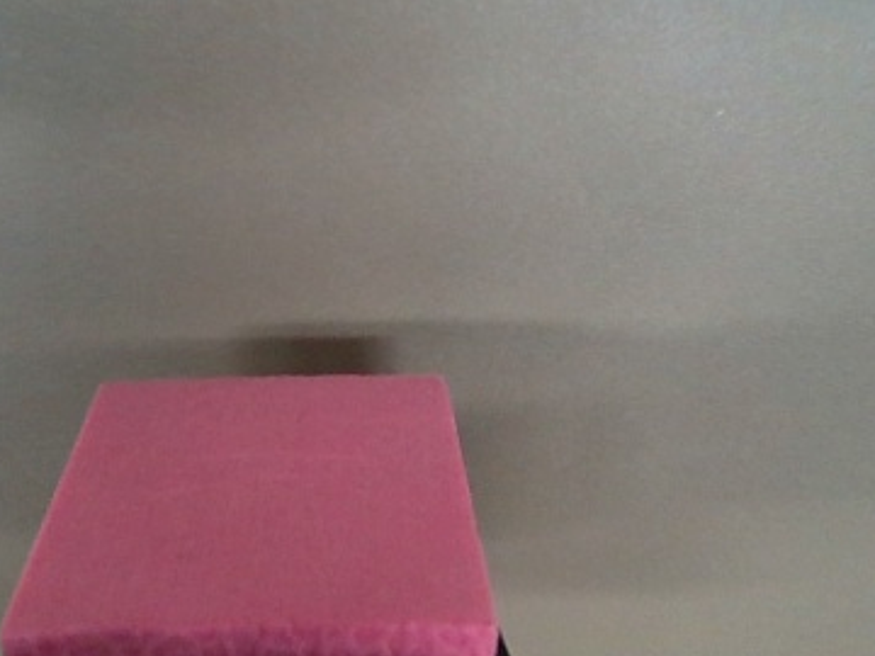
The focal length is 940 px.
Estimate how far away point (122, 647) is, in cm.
10.7
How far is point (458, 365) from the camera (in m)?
0.186
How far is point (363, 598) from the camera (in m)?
0.110
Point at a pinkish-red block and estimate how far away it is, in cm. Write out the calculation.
Location: (249, 630)
Edges: (8, 613), (492, 613)
Size in pixels = 492 - 8 = 484 px
Physical size ≈ 5.7 cm
Distance = focal length × physical size / size in pixels = 940 × 5.7 / 484 = 11.1 cm
